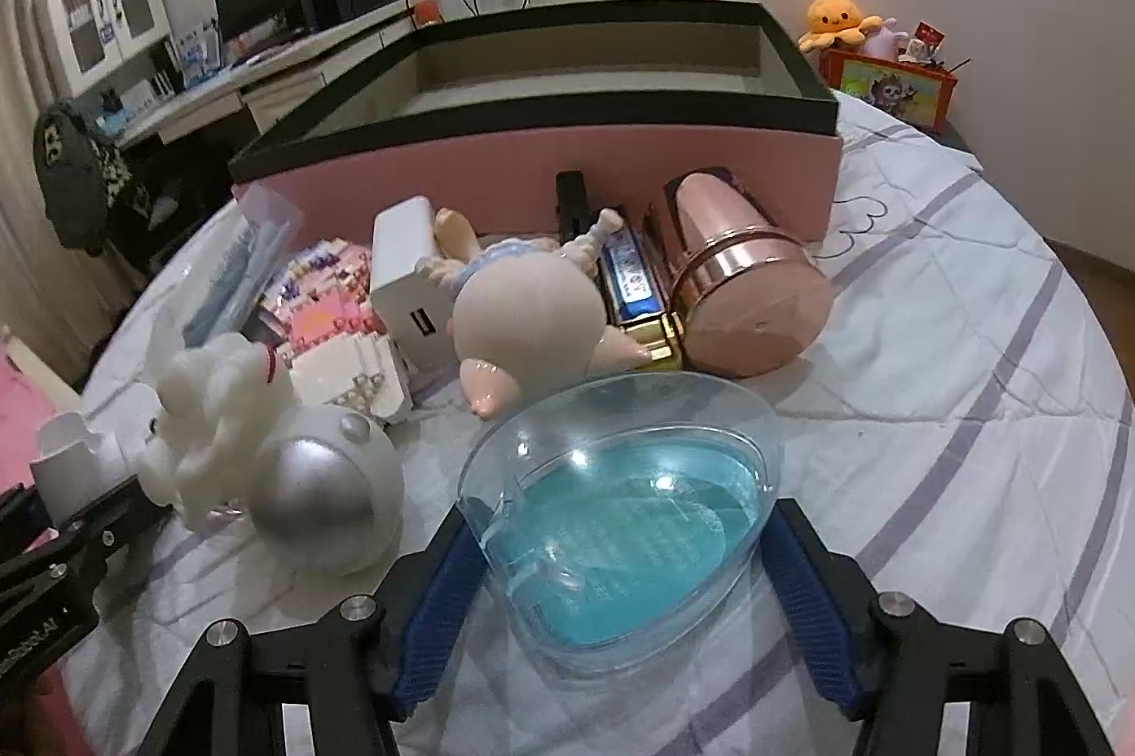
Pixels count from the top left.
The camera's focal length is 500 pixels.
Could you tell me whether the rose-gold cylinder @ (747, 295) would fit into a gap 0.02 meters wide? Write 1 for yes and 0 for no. 0
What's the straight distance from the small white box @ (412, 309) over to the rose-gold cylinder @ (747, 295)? 10 centimeters
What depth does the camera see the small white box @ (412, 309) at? 14 centimeters
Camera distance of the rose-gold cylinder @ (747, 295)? 12 centimeters
